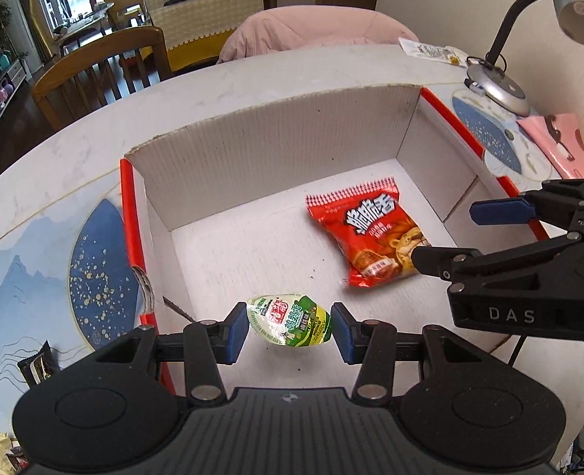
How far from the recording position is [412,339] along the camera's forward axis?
91 millimetres

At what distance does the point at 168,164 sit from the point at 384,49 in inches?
21.44

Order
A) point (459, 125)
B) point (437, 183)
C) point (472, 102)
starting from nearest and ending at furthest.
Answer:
point (459, 125) < point (437, 183) < point (472, 102)

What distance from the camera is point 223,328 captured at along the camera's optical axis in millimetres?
108

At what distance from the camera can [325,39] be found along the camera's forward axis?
560mm

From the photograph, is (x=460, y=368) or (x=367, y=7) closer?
(x=460, y=368)

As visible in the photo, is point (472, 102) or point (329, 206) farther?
point (472, 102)

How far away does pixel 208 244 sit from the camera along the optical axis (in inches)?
10.27

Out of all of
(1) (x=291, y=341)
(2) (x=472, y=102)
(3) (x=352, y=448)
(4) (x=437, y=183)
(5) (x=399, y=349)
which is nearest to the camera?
(3) (x=352, y=448)

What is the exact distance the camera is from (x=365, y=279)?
220 millimetres

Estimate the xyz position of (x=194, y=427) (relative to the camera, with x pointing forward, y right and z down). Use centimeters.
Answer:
(4.6, -2.0, 3.9)

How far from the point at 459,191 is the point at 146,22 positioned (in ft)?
8.009

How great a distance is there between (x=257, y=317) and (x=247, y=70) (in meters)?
0.429

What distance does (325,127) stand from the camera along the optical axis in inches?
9.49

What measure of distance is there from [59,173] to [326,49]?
522 mm

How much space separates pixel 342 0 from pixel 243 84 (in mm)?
2044

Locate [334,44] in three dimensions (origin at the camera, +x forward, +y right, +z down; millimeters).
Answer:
(551, 100, -456)

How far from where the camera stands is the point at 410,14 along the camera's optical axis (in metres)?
0.713

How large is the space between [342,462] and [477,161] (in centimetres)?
24.6

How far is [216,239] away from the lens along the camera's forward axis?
0.264 metres

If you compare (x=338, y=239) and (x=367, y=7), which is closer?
(x=338, y=239)

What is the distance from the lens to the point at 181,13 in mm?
1170

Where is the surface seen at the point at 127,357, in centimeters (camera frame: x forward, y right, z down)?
(7.9, -5.6, 4.1)
